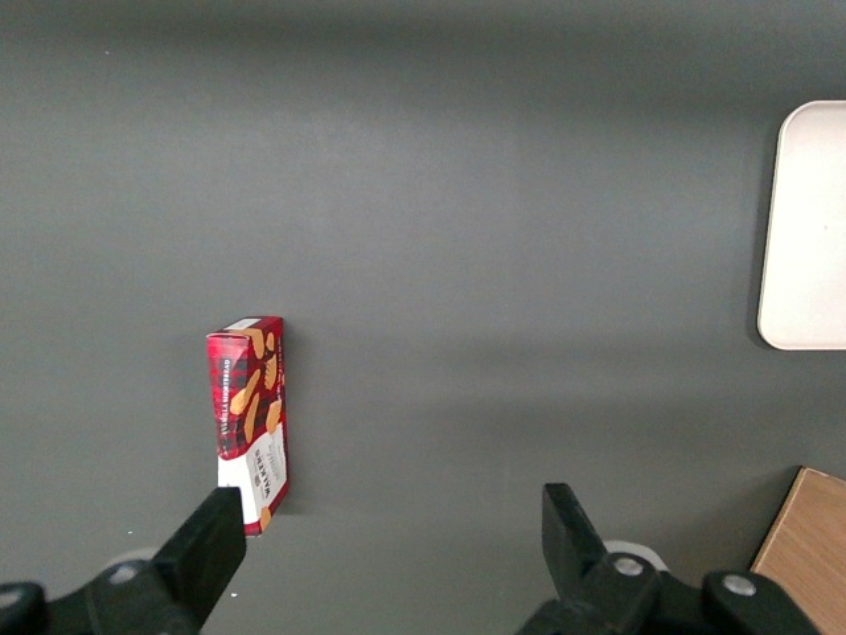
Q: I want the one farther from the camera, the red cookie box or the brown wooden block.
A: brown wooden block
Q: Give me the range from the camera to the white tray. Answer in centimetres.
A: 54.7
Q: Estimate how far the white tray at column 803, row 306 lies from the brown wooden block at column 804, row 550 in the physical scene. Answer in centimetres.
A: 25.8
